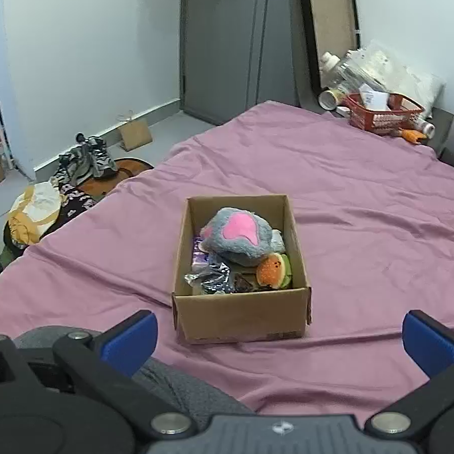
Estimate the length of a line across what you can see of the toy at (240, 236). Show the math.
Physical size ~ 9.2 cm
Edges: (208, 222), (272, 250)
Size in the image = sqrt((272 - 208)**2 + (250 - 222)**2) = 70 px
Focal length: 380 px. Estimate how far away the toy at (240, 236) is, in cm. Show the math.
Depth = focal length * physical size / size in the image = 380 * 9.2 / 70 = 49.9 cm
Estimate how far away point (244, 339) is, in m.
0.426
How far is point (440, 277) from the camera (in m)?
0.536
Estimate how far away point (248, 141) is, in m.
0.789
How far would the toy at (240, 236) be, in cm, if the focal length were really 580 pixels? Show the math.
Depth = focal length * physical size / size in the image = 580 * 9.2 / 70 = 76.2 cm
